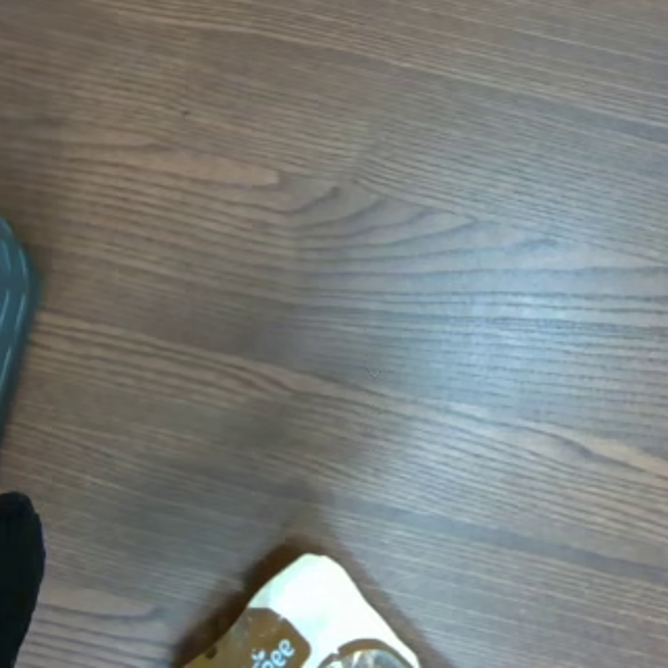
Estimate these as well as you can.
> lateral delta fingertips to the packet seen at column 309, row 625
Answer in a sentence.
The off-center distance of the packet seen at column 309, row 625 from the gripper centerline is 4.7 centimetres left.
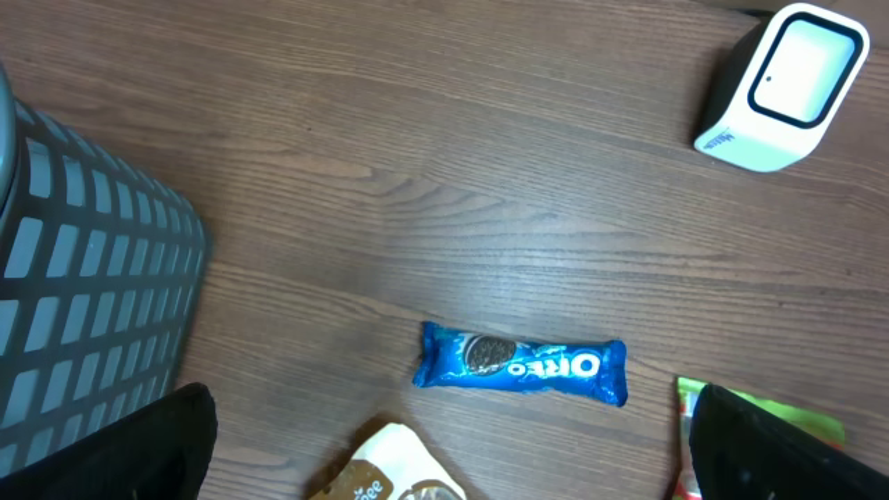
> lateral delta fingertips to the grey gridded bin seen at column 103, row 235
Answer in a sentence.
The off-center distance of the grey gridded bin seen at column 103, row 235 from the gripper centerline is 18.4 centimetres left.
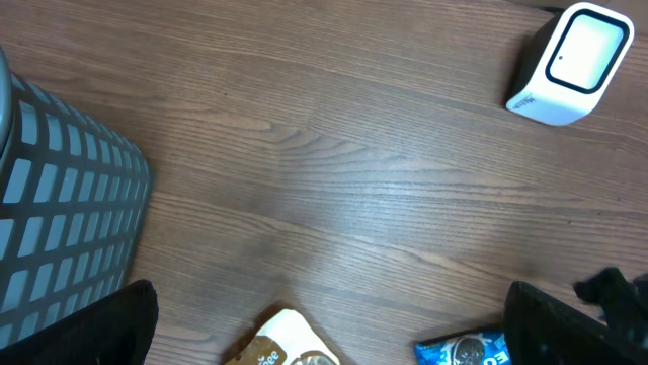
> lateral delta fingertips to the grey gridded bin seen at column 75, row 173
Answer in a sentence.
The off-center distance of the grey gridded bin seen at column 75, row 173 from the gripper centerline is 18.3 centimetres left.
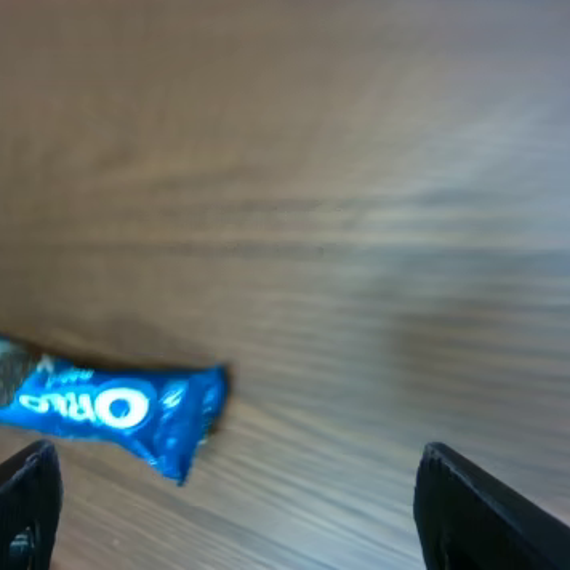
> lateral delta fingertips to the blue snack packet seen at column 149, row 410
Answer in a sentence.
The off-center distance of the blue snack packet seen at column 149, row 410 from the gripper centerline is 4.5 centimetres left.
